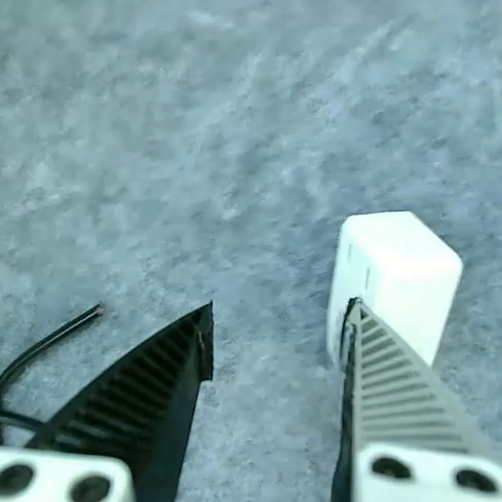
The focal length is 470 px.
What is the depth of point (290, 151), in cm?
13.3
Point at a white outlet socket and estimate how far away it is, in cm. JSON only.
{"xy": [396, 276], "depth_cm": 11.7}
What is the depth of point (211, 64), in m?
0.126
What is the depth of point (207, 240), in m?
0.144
